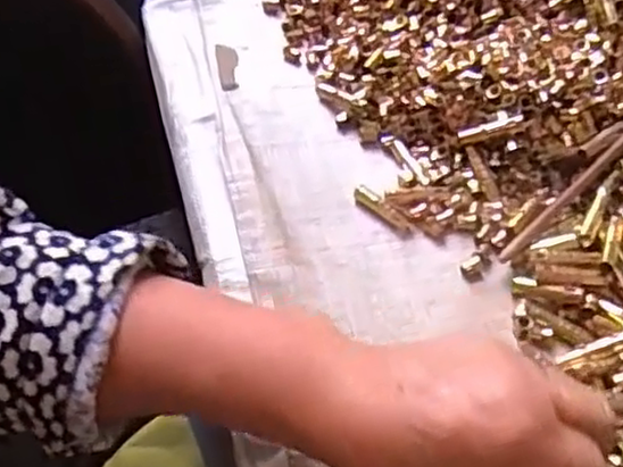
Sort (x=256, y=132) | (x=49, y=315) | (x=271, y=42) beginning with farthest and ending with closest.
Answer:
(x=271, y=42)
(x=256, y=132)
(x=49, y=315)

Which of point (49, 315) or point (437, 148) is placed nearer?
point (49, 315)

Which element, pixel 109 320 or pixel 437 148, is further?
pixel 437 148

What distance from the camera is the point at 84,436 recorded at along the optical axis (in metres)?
0.338

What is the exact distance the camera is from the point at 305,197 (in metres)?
0.480

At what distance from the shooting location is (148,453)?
48.2 cm

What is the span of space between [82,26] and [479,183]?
0.924ft

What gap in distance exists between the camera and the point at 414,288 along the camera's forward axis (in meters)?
0.444

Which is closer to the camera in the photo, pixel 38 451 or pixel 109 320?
pixel 109 320

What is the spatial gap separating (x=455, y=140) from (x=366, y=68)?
82 millimetres

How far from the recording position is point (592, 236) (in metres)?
0.446

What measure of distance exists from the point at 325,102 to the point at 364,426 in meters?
0.272

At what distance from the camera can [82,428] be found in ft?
1.093

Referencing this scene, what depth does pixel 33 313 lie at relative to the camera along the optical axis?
12.72 inches

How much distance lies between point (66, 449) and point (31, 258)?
8.2cm

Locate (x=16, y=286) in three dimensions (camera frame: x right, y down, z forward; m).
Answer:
(-0.116, 0.021, 0.327)

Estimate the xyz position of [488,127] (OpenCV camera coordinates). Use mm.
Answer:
(111, -66, 496)

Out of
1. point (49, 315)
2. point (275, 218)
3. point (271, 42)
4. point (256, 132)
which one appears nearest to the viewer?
point (49, 315)

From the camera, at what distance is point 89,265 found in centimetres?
33.5

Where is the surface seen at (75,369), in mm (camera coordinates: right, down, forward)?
(-91, 53, 320)

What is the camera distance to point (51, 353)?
320 mm

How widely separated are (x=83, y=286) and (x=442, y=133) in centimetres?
26.0

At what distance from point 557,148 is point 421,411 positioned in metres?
0.241
